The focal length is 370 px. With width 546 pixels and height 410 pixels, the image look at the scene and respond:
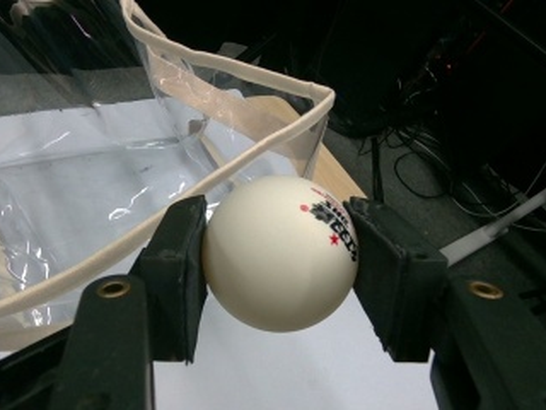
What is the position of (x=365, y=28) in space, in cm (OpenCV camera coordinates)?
(33.2, -63.5, 135.4)

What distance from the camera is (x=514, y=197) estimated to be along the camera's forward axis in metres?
1.682

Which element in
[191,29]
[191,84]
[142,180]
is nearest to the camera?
[191,84]

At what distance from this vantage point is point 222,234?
8.5 cm

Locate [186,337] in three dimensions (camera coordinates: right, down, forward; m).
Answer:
(-0.018, 0.027, 0.074)

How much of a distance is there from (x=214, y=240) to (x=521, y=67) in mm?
1624

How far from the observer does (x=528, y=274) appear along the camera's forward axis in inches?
60.30

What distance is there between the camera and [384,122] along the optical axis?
1.715 m

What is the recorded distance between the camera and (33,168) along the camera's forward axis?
13.93 inches

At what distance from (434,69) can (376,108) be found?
0.393 metres

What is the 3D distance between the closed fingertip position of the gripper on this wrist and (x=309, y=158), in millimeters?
167

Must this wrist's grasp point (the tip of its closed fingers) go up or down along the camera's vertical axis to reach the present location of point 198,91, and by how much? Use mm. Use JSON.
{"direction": "up", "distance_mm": 103}

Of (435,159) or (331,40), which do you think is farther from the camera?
(435,159)

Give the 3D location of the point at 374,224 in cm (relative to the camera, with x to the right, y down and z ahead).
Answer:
(2.3, 0.4, 8.6)

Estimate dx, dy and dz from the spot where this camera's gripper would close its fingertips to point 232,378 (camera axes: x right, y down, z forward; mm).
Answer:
(-34, 137, 193)

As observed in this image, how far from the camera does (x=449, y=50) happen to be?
169.3 centimetres

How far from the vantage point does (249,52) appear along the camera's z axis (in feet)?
4.762

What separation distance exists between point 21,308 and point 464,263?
1.560 metres

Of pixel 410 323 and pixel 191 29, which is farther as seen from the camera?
pixel 191 29

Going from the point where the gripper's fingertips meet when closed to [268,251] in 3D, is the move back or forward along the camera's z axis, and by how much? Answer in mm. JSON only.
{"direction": "back", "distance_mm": 32}

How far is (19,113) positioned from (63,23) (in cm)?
13.3

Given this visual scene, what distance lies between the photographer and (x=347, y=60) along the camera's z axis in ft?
4.786

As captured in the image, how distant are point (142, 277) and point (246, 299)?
24mm

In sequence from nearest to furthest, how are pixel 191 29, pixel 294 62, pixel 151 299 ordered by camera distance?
pixel 151 299 → pixel 191 29 → pixel 294 62

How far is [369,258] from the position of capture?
0.086 meters

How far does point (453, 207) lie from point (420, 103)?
55.4cm

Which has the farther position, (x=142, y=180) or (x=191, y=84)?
(x=142, y=180)
